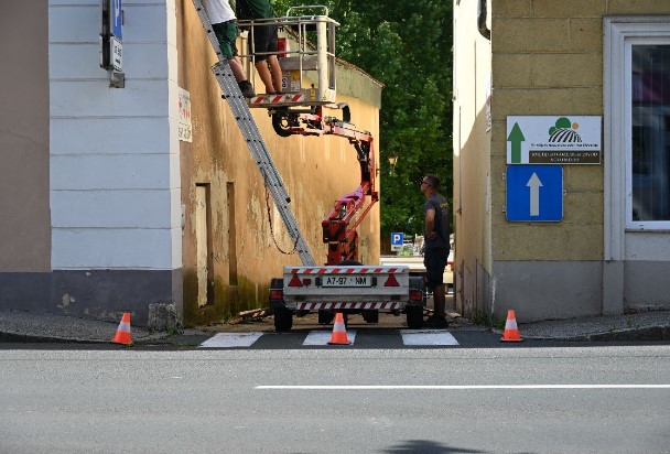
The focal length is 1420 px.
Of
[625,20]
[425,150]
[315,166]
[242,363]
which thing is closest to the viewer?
[242,363]

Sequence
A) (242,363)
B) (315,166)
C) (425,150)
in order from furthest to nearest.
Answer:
(425,150) > (315,166) > (242,363)

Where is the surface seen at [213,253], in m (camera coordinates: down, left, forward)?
(0.38, 1.69, 19.80)

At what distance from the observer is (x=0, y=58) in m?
16.8

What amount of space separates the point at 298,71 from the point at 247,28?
2.94 ft

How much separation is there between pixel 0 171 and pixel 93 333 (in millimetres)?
2658

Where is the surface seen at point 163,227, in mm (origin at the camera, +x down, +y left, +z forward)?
(6, 2009, 16688)

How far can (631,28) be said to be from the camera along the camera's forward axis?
16375mm

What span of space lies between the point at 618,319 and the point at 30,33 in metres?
7.57

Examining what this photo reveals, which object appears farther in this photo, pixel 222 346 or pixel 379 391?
pixel 222 346

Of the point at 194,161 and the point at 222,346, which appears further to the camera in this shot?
the point at 194,161

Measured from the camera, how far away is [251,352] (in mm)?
13695

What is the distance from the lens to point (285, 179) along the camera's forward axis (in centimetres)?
2597

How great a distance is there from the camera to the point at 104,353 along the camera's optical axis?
1363 centimetres

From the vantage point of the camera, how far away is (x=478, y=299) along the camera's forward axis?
20.2 meters

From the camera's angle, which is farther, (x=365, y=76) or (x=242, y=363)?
(x=365, y=76)

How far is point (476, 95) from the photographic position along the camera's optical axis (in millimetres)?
22406

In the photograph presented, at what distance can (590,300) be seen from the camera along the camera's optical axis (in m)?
16.5

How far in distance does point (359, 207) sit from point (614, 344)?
1016 cm

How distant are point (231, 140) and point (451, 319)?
447 cm

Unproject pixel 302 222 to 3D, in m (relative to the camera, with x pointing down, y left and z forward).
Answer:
(-0.10, 0.63, 27.73)

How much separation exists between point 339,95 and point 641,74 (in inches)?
580

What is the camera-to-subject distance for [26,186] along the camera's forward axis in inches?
662
